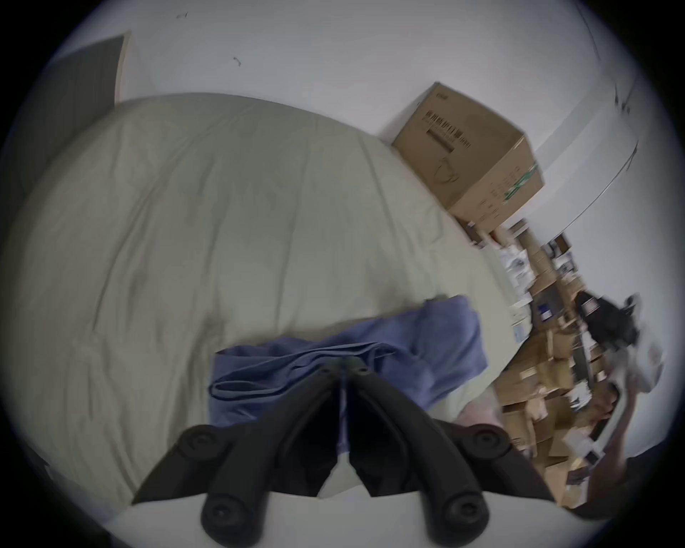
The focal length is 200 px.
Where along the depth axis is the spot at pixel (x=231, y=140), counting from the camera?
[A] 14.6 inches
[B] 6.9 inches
[A]
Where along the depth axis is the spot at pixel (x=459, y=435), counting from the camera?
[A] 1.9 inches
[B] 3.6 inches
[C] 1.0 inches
[A]
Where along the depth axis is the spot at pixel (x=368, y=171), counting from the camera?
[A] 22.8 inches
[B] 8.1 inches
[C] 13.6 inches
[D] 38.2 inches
[A]
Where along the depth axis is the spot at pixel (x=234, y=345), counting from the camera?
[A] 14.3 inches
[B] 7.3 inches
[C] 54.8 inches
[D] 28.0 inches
[B]
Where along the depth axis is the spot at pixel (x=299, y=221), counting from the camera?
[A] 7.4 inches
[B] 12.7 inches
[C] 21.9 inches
[B]
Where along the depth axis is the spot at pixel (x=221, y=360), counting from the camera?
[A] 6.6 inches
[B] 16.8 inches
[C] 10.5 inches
[A]
